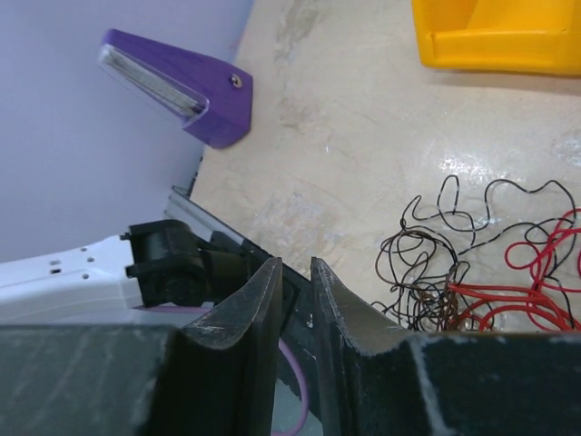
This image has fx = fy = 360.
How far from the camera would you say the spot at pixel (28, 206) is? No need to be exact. 54 centimetres
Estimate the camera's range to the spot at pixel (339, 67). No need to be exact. 42 centimetres
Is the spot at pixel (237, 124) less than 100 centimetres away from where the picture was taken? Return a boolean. true
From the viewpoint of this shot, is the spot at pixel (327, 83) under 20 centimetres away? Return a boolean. false
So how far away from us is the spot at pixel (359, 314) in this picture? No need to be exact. 9 centimetres
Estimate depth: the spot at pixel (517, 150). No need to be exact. 27 centimetres
